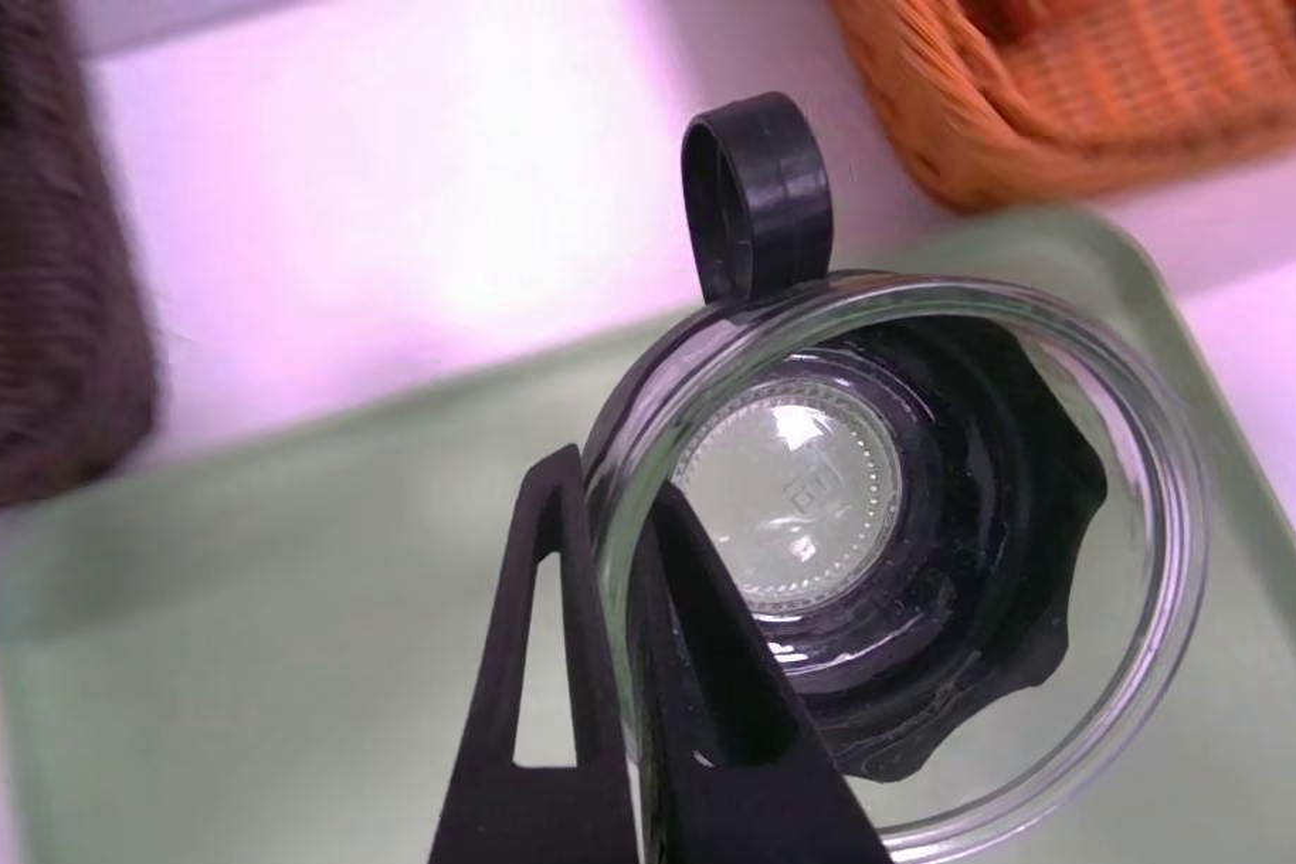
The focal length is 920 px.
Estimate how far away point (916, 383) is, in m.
0.12
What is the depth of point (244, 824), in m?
0.27
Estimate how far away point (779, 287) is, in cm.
11.5
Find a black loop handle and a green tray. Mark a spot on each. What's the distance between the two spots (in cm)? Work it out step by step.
Black loop handle: pixel (755, 175), depth ≈ 11.0 cm
Green tray: pixel (238, 622), depth ≈ 28.8 cm
Offset in the image plane ≈ 14.0 cm
Depth offset = 28.8 − 11.0 = 17.8 cm
Straight-line distance = √(offset in the image plane² + depth offset²) = √(14.0² + 17.8²) = 22.6 cm
